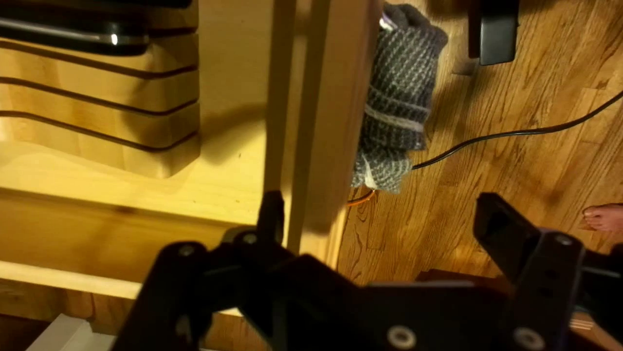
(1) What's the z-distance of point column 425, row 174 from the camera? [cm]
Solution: The camera is separated from point column 425, row 174 by 108.2cm.
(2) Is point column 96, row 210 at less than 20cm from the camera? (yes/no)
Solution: no
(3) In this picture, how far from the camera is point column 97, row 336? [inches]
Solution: The camera sees point column 97, row 336 at a depth of 58.8in.
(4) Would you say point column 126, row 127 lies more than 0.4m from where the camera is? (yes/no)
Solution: no
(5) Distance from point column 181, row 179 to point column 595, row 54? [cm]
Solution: From point column 595, row 54 to point column 181, row 179 it is 105.1cm.
